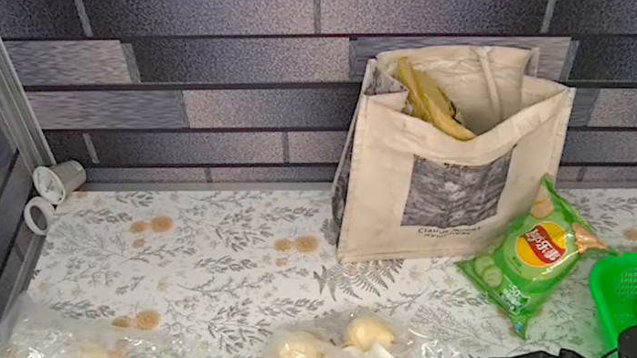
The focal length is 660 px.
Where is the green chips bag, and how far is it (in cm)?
(516, 273), 101.4 cm
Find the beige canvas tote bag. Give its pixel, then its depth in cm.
(438, 152), 91.1 cm
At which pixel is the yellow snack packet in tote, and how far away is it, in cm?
(427, 98), 96.9 cm
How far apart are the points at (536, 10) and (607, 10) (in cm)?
10.7
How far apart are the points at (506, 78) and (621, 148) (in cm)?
31.2
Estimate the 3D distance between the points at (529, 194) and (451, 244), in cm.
15.4
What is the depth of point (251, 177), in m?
1.271
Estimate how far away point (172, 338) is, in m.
1.031
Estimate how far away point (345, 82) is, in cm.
111.6
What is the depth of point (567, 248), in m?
0.974
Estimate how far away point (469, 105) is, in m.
1.111
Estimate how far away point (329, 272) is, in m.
1.112
